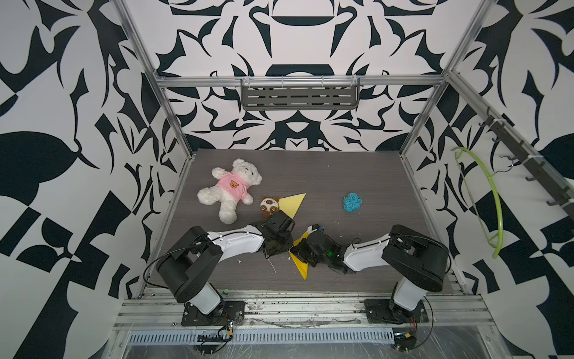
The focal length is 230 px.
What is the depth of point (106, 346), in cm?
70.2
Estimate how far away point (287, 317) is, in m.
0.75
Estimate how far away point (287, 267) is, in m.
0.86
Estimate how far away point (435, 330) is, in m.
0.72
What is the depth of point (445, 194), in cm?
96.5
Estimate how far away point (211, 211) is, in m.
0.92
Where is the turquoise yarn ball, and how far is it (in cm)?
(352, 202), 99.9 cm
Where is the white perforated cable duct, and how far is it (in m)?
(133, 337), 0.711 m
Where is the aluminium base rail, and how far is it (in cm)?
(264, 311), 76.3 cm
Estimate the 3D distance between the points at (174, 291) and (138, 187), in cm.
58.0
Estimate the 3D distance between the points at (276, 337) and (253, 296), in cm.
15.1
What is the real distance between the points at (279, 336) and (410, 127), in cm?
108.7
